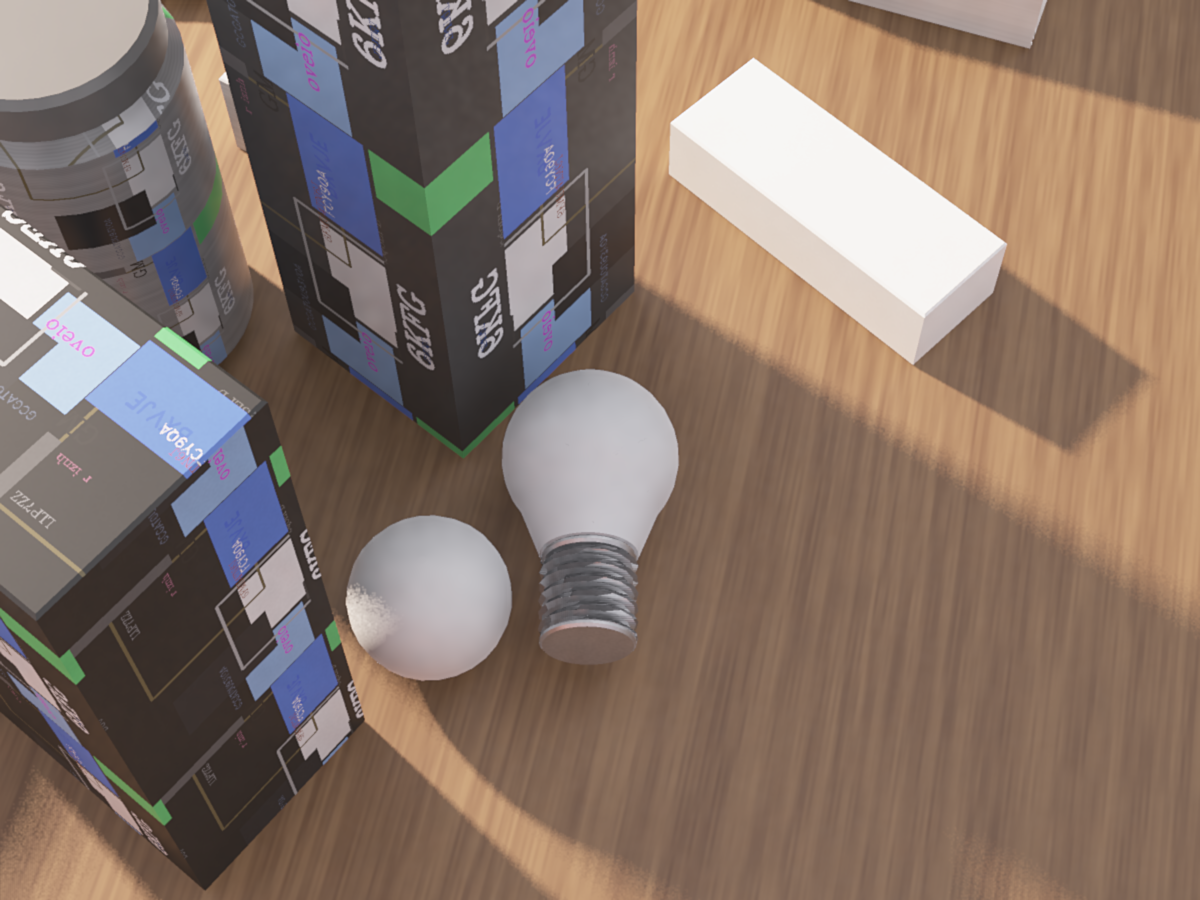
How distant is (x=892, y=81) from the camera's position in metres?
0.607

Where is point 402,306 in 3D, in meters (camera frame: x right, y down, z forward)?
(-0.051, -0.037, 0.489)

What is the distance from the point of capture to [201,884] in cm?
46.9

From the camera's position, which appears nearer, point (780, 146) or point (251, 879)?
point (251, 879)

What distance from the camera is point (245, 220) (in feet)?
1.908

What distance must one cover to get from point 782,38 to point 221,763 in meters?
0.311

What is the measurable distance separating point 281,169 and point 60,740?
0.498ft

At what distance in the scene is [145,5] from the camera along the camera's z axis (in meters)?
0.453

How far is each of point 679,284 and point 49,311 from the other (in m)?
0.239

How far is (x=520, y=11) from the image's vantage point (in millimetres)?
419

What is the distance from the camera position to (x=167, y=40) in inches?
18.28

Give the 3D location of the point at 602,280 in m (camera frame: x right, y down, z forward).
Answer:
(0.001, -0.049, 0.542)

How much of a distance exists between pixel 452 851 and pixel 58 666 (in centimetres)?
14.9

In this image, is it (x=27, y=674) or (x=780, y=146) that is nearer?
(x=27, y=674)

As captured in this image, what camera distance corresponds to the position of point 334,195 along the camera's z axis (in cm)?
46.9

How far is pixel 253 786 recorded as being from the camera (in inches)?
18.14
